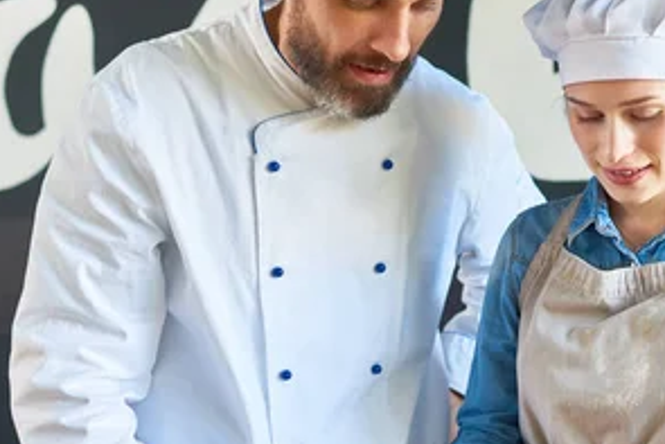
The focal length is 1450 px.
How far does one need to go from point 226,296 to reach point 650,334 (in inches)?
23.3

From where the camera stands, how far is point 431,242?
82.3 inches

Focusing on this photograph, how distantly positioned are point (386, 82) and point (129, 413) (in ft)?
1.86

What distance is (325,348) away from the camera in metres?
2.02

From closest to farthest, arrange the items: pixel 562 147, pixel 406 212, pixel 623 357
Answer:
pixel 623 357 < pixel 406 212 < pixel 562 147

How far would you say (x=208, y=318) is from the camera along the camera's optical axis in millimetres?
1998

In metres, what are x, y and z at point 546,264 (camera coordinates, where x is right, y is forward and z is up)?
(0.28, 1.89, -0.06)

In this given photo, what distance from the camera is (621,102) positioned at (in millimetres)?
1757

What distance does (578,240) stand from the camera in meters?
1.89

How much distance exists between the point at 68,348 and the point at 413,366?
1.60 feet

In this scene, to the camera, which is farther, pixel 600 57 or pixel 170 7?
pixel 170 7

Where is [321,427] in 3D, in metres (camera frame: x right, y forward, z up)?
(-0.02, 2.02, -0.29)

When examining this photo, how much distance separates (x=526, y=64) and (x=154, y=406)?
1.38 m

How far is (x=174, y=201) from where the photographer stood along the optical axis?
6.54 feet

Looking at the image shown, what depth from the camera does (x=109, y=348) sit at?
1.97 metres

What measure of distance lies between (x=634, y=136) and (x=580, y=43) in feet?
0.44

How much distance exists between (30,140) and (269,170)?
162 cm

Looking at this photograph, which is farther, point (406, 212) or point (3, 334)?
point (3, 334)

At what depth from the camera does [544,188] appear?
122 inches

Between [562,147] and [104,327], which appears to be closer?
[104,327]

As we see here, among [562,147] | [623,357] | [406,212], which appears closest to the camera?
[623,357]

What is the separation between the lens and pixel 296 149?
2.04 meters

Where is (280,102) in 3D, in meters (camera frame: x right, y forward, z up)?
(-0.07, 2.07, 0.17)
